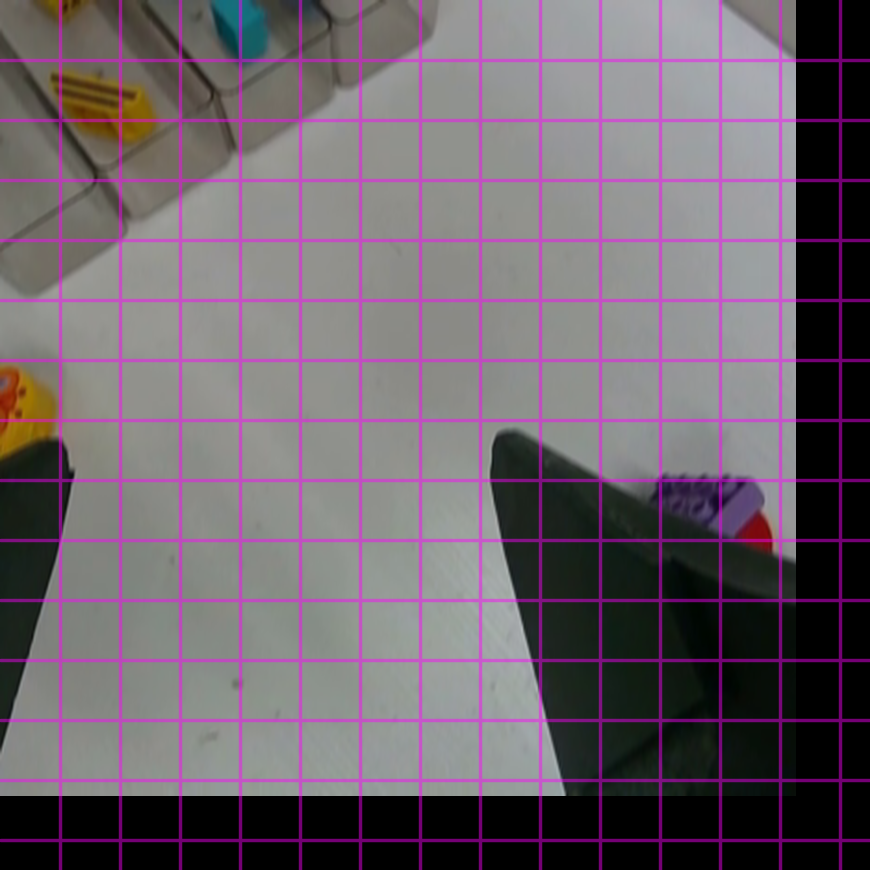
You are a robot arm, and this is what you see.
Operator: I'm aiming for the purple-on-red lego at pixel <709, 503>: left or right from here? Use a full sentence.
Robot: With respect to the fingers, the purple-on-red lego at pixel <709, 503> is located on the right.
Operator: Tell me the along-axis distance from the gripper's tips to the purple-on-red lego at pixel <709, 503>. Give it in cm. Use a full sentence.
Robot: The approach-axis offset between the TCP and the purple-on-red lego at pixel <709, 503> is 6.9 centimetres.
